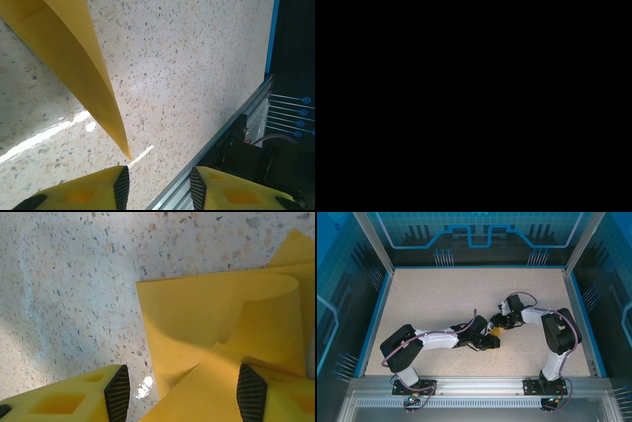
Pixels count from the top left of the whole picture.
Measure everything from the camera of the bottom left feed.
How far does the hand need to go straight ahead to be even with the paper plane at (235, 311)?
Answer:
Roughly 0.2 inches
Tell me the horizontal and vertical moves to align the end effector with the paper plane at (235, 311).
Answer:
Right 0.6 inches; up 1.0 inches
